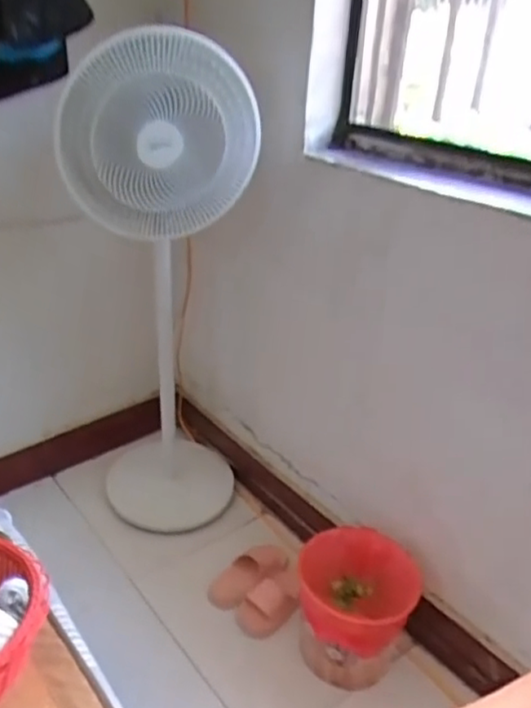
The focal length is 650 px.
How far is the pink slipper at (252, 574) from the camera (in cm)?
157.8
